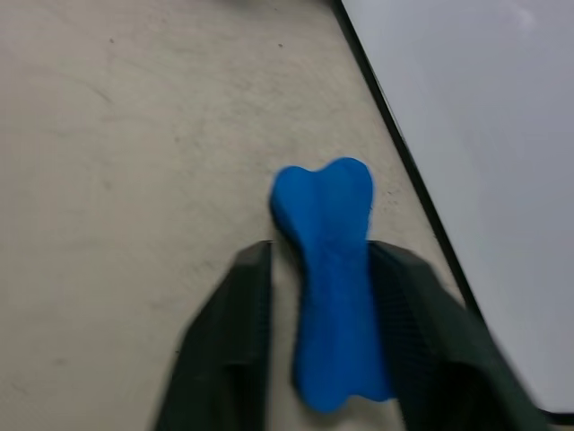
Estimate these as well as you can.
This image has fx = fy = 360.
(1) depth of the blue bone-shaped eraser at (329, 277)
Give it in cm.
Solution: about 9.8 centimetres
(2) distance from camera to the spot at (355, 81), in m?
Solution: about 0.188 metres
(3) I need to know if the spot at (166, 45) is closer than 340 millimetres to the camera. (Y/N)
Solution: Y
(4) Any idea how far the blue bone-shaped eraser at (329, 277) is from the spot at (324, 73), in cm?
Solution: about 12.3 centimetres
